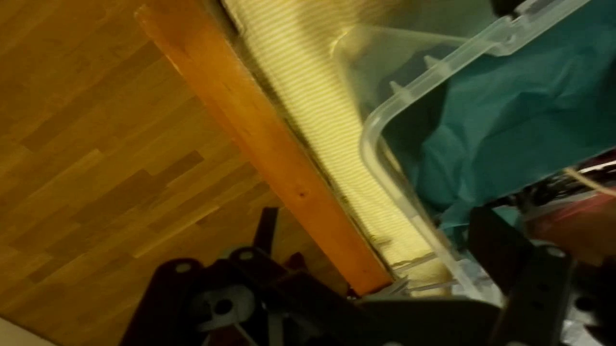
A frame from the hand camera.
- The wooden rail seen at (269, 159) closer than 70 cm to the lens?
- Yes
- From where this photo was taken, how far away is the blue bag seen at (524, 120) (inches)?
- About 11.5 in.
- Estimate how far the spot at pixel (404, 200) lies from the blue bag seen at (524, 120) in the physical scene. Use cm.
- Estimated: 12.1 cm.
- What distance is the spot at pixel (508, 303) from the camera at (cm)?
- About 8.6 cm from the camera.
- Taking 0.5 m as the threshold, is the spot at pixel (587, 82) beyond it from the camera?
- No
